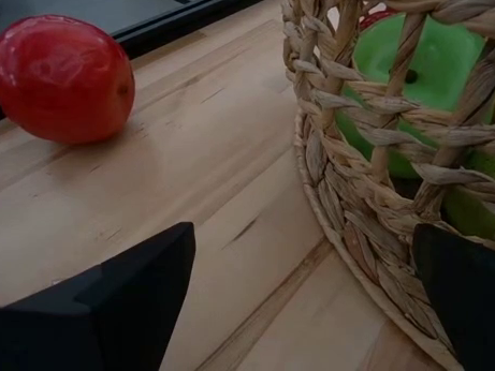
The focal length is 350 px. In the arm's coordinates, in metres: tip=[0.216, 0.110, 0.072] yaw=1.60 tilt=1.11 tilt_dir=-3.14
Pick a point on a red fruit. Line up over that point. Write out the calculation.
Red fruit: at (60, 67)
Spot straight below the gripper: (292, 331)
Gap right in the picture ≈ -0.133 m
Gap up in the picture ≈ 0.117 m
Picture right, in the arm's axes = (cos(yaw), sin(yaw)) = (cos(1.60), sin(1.60)) = (-0.029, 1.000)
Picture up, in the arm's axes = (-sin(yaw), cos(yaw)) = (-1.000, -0.029)
Move = gap right · picture right + gap up · picture up = -0.133 · (-0.029, 1.000) + 0.117 · (-1.000, -0.029) = (-0.113, -0.136) m
New position = tip + move = (0.216, 0.110) + (-0.113, -0.136) = (0.103, -0.026) m
Distance to move = √((-0.113)² + (-0.136)²) = 0.177 m
Lined up before the move (within 0.02 m)? 0.177 ≥ 0.02, so no
